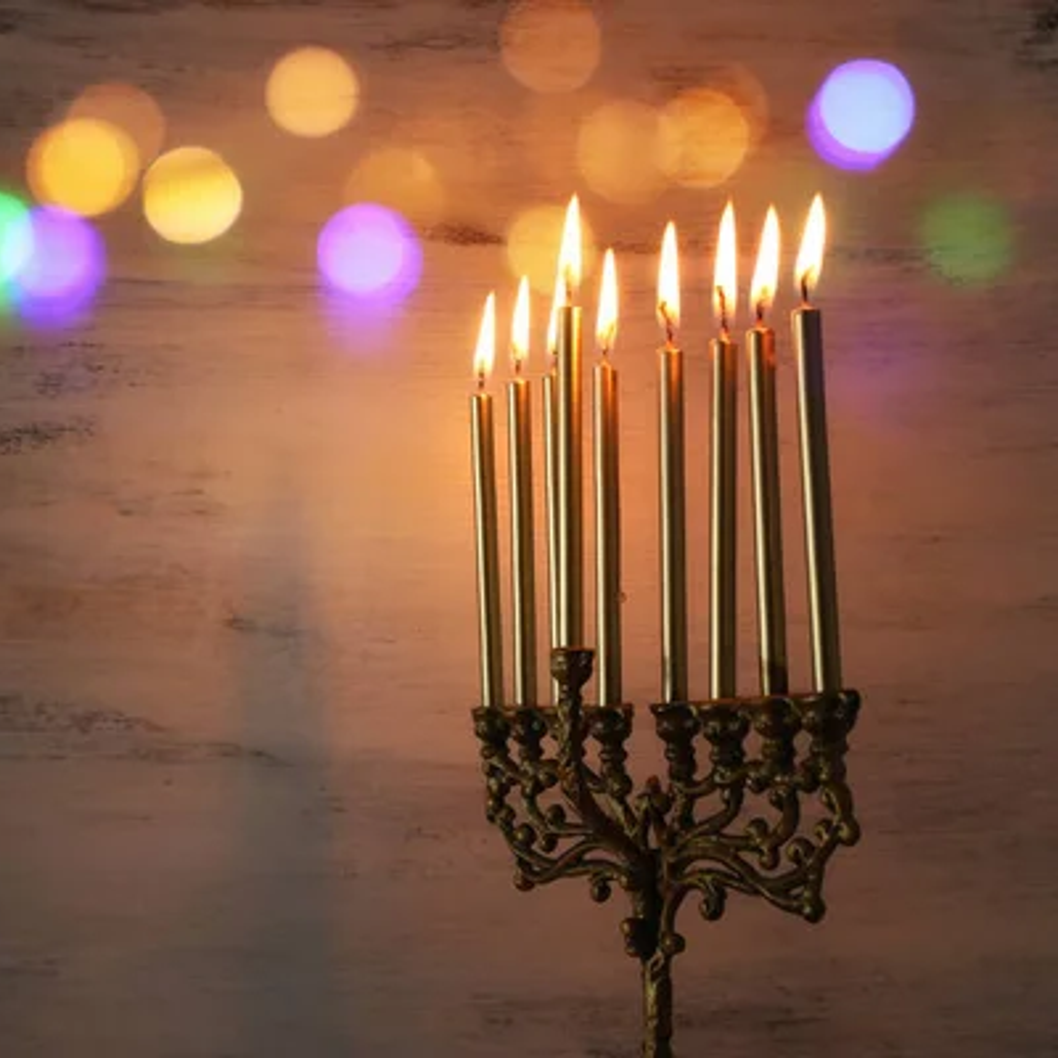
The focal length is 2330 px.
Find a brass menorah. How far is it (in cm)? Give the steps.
Position in the image: (726, 731)
Edges: (670, 231), (670, 1056)
Apparent span = 1056 - 231 = 825 px
True span ≈ 25.8 cm
Depth = focal length · true span / apparent span = 2330 · 25.8 / 825 = 72.9 cm
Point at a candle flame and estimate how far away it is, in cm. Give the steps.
Position in the image: (728, 271)
Edges: (726, 331), (728, 202)
Apparent span = √((728 - 726)² + (331 - 202)²) = 129 px
True span ≈ 4.0 cm
Depth = focal length · true span / apparent span = 2330 · 4.0 / 129 = 72.2 cm
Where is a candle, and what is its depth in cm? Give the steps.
Position in the image: (815, 461)
Edges: (815, 197), (826, 689)
Apparent span = √((826 - 815)² + (689 - 197)²) = 492 px
True span ≈ 14.7 cm
Depth = focal length · true span / apparent span = 2330 · 14.7 / 492 = 69.6 cm
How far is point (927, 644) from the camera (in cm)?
85.8
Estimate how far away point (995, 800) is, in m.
0.850
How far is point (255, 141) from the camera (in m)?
0.883
